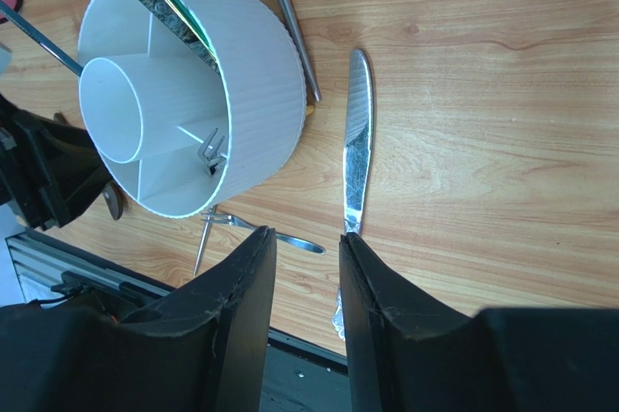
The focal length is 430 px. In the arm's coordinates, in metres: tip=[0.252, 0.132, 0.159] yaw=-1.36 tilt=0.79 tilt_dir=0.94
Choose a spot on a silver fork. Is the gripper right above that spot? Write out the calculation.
Silver fork: at (299, 242)
Going straight down, the gripper lands at: (441, 148)
Error right in the image ≈ -0.111 m
Error up in the image ≈ -0.095 m
Image right, in the arm's axes = (cos(yaw), sin(yaw)) = (cos(-1.36), sin(-1.36)) = (0.209, -0.978)
Image up, in the arm's axes = (-sin(yaw), cos(yaw)) = (0.978, 0.209)
Move = error right · image right + error up · image up = -0.111 · (0.209, -0.978) + (-0.095) · (0.978, 0.209) = (-0.116, 0.089) m
Goal = tip + move = (0.252, 0.132) + (-0.116, 0.089) = (0.136, 0.221) m
Distance to move = √((-0.116)² + 0.089²) = 0.146 m
Lined up (within 0.02 m)? 0.146 ≥ 0.02, so no
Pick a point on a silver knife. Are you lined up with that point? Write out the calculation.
Silver knife: at (357, 147)
Going straight down, the gripper lands at: (441, 148)
Error right in the image ≈ -0.058 m
Error up in the image ≈ -0.006 m
Image right, in the arm's axes = (cos(yaw), sin(yaw)) = (cos(-1.36), sin(-1.36)) = (0.209, -0.978)
Image up, in the arm's axes = (-sin(yaw), cos(yaw)) = (0.978, 0.209)
Move = error right · image right + error up · image up = -0.058 · (0.209, -0.978) + (-0.006) · (0.978, 0.209) = (-0.018, 0.055) m
Goal = tip + move = (0.252, 0.132) + (-0.018, 0.055) = (0.234, 0.187) m
Distance to move = √((-0.018)² + 0.055²) = 0.058 m
Lined up (within 0.02 m)? 0.058 ≥ 0.02, so no
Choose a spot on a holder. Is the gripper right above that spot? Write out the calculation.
Holder: at (189, 107)
Going straight down, the gripper lands at: (441, 148)
Error right in the image ≈ -0.128 m
Error up in the image ≈ 0.026 m
Image right, in the arm's axes = (cos(yaw), sin(yaw)) = (cos(-1.36), sin(-1.36)) = (0.209, -0.978)
Image up, in the arm's axes = (-sin(yaw), cos(yaw)) = (0.978, 0.209)
Move = error right · image right + error up · image up = -0.128 · (0.209, -0.978) + 0.026 · (0.978, 0.209) = (-0.001, 0.131) m
Goal = tip + move = (0.252, 0.132) + (-0.001, 0.131) = (0.251, 0.263) m
Distance to move = √((-0.001)² + 0.131²) = 0.131 m
Lined up (within 0.02 m)? 0.131 ≥ 0.02, so no
